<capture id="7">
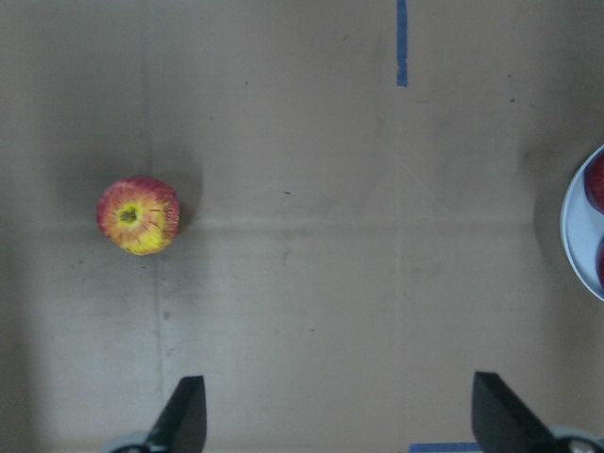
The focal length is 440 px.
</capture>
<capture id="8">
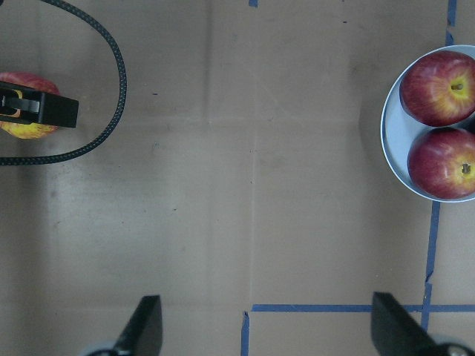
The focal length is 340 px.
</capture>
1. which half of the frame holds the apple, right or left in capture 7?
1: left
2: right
1
